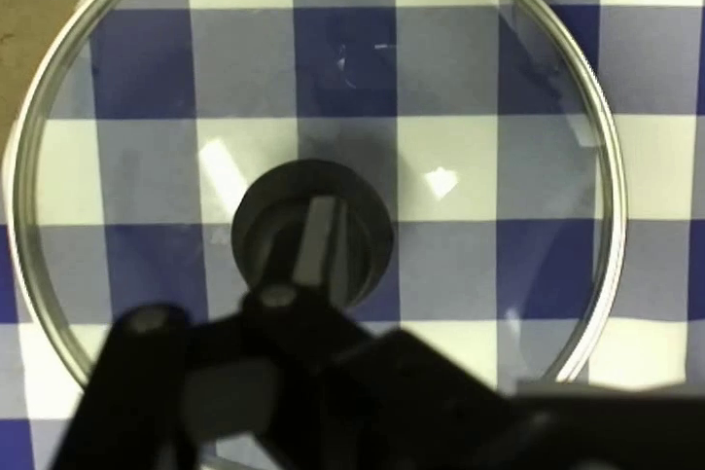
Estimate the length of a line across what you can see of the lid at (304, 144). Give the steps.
Physical size ≈ 24.0 cm
Edge pixels: (16, 141), (617, 149)
Size in the image = √((617 - 16)² + (149 - 141)²) = 601 px
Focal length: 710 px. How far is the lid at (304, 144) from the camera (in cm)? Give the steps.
Distance from the camera = focal length × physical size / size in the image = 710 × 24.0 / 601 = 28.4 cm
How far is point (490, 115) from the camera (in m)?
0.288
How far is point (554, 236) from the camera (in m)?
0.297
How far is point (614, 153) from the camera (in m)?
0.285
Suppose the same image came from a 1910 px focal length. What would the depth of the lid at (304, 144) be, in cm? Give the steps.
Distance from the camera = focal length × physical size / size in the image = 1910 × 24.0 / 601 = 76.3 cm
